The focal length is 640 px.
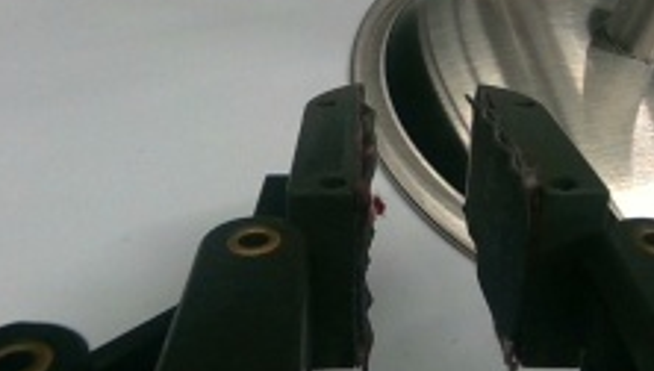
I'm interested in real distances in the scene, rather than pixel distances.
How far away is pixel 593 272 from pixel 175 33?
0.136 meters

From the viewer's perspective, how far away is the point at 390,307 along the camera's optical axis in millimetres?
128

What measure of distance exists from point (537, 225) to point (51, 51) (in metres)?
0.140

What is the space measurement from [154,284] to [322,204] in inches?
2.57

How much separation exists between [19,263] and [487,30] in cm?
12.9

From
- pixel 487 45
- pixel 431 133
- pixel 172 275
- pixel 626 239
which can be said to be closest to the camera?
pixel 626 239

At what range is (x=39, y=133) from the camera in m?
0.150

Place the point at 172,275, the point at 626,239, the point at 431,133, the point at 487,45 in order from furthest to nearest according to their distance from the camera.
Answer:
the point at 487,45
the point at 431,133
the point at 172,275
the point at 626,239

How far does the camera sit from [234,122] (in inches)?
6.16

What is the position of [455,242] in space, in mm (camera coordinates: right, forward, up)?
(27, 137, -12)

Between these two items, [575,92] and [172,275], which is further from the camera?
[575,92]

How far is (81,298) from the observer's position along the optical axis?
12.6cm

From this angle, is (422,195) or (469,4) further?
(469,4)

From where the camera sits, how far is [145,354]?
70 millimetres

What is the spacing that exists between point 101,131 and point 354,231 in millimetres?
96

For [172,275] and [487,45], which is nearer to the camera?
[172,275]

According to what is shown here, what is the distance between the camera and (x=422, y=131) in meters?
0.152

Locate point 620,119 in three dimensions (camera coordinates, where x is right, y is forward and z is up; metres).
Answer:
(0.074, 0.157, 0.017)

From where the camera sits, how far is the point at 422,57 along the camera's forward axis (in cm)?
16.8

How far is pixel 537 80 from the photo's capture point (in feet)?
0.538

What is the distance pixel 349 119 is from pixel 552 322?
0.039 metres

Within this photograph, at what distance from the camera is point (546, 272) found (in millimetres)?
77

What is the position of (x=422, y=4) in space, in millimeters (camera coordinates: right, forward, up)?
(28, 184, 54)
